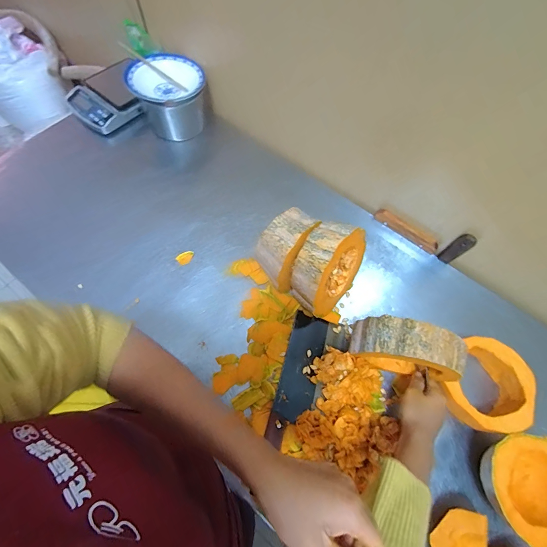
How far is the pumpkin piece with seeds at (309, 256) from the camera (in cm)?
55.3
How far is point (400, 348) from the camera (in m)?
0.454
